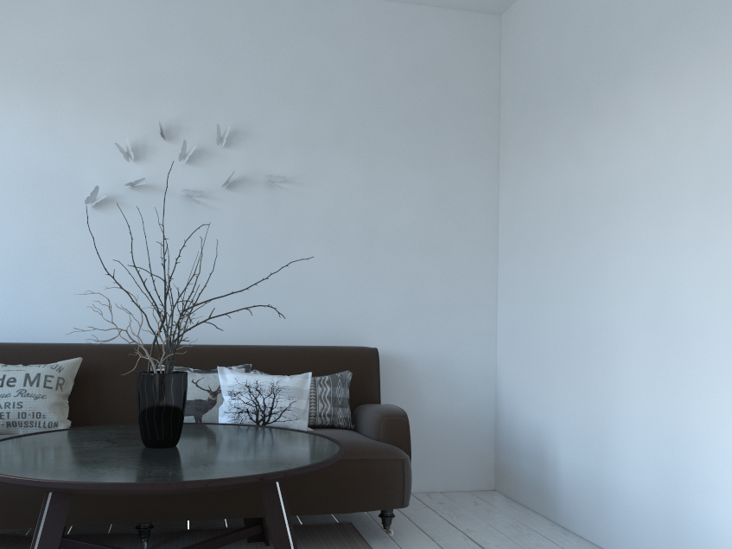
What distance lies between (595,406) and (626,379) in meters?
0.28

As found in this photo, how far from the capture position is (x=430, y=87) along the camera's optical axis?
4.48 m

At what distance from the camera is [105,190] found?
158 inches

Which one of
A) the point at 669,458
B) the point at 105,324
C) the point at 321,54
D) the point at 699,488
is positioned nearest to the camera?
the point at 699,488

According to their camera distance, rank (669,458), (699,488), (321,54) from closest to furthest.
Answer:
(699,488), (669,458), (321,54)

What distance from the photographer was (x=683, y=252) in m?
2.83

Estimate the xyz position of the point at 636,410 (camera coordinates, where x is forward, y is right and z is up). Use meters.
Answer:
(3.08, 1.10, -0.55)

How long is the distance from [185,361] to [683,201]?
7.89 ft

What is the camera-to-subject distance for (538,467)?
3.90 meters

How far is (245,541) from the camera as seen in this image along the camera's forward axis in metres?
3.30

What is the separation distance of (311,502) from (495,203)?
216cm

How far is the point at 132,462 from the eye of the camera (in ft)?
8.06

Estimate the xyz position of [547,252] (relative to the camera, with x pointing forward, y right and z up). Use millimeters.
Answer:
(3902, 927, 114)

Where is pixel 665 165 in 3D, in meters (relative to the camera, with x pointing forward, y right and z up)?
(2.97, 1.16, 0.42)

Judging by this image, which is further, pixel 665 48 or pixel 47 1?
pixel 47 1

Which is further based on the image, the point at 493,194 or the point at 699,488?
the point at 493,194

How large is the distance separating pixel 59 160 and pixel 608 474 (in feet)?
10.1

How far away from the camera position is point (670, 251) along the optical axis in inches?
115

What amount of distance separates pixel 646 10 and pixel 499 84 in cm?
149

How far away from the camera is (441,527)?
3589mm

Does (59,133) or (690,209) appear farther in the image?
(59,133)

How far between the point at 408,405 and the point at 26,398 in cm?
199

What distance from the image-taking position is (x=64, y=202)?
3.97 m
